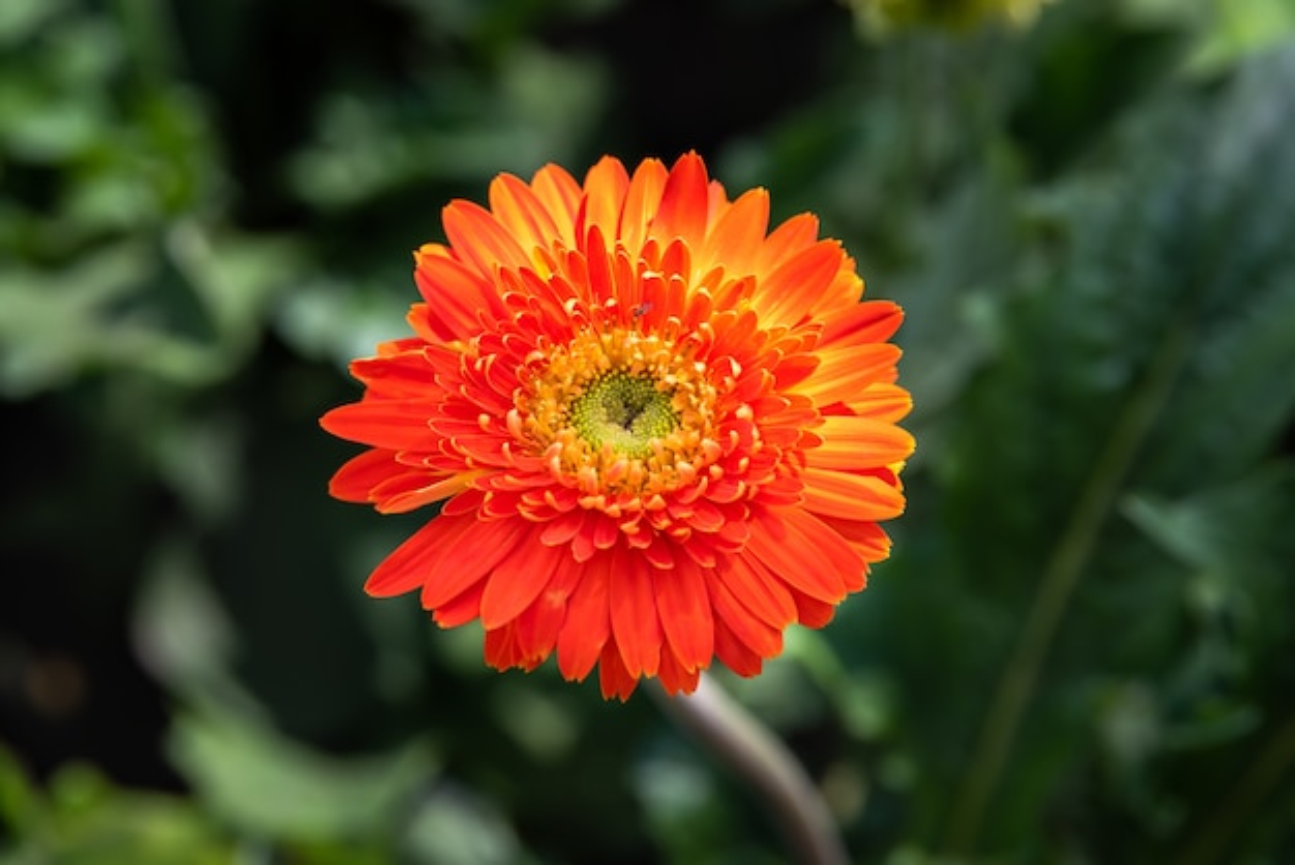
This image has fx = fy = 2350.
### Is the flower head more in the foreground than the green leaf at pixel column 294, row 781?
Yep

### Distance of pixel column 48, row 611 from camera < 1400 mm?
Yep

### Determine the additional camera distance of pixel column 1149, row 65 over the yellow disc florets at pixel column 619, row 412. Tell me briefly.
Looks like 226 mm.

